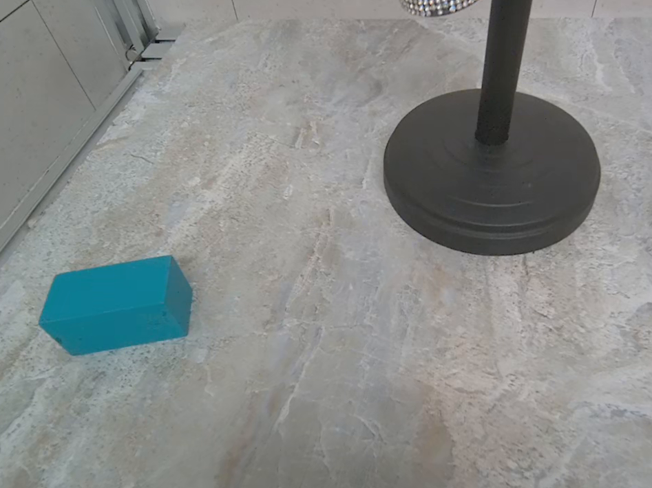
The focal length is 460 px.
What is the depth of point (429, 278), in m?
0.207
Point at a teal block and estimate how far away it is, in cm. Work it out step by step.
Position in the image: (113, 306)
Opposite edges: (108, 265), (122, 346)
Apparent size = sqrt((122 - 108)^2 + (346 - 265)^2) = 82 px
Physical size ≈ 3.2 cm
Depth = focal length * physical size / apparent size = 460 * 3.2 / 82 = 18.0 cm
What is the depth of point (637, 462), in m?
0.156
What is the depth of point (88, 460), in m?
0.168
